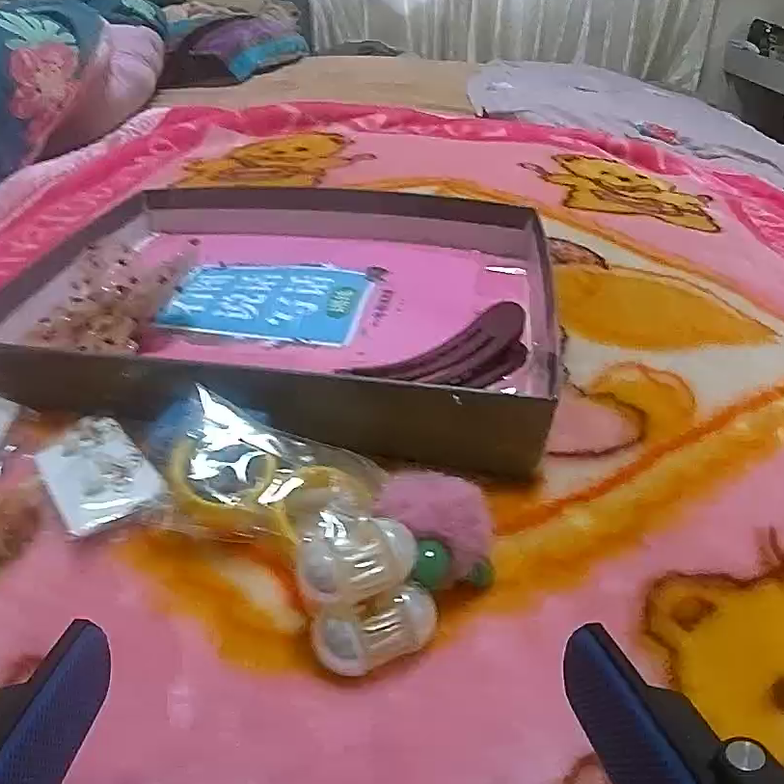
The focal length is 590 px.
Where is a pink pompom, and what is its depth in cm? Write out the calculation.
Pixel: (441, 507)
Opposite edges: (396, 474), (490, 552)
Size in pixels = sqrt((490 - 396)^2 + (552 - 474)^2) = 122 px
Real size: about 3.9 cm
Depth = focal length * real size / size in pixels = 590 * 3.9 / 122 = 18.9 cm
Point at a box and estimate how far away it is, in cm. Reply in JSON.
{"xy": [430, 424], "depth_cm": 22.3}
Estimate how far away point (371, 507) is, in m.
0.189
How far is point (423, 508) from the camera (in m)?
0.177
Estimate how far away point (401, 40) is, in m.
2.185
